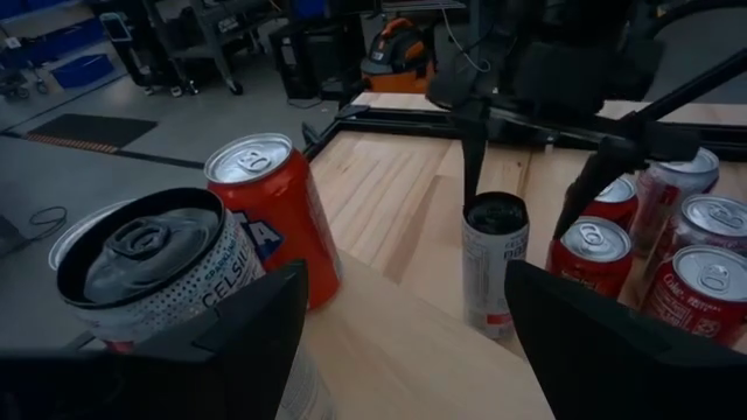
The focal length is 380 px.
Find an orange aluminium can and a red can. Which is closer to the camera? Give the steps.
Orange aluminium can: at (258, 170), depth ≈ 21.8 cm
Red can: at (590, 257), depth ≈ 31.1 cm
Depths: 21.8 < 31.1
Answer: orange aluminium can
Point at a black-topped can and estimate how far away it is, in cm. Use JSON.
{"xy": [494, 215], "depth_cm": 31.9}
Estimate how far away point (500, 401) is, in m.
0.215
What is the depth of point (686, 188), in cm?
36.6
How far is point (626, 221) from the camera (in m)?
0.355
